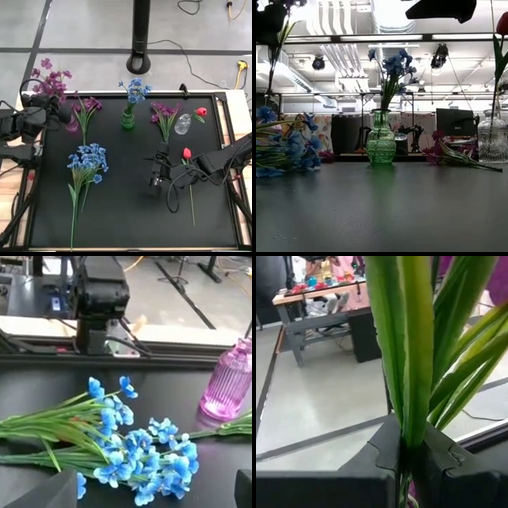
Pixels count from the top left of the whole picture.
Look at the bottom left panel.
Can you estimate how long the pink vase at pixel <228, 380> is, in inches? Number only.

5.2

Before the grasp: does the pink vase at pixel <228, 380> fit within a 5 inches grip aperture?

Yes.

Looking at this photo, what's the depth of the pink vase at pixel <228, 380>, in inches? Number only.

19.1

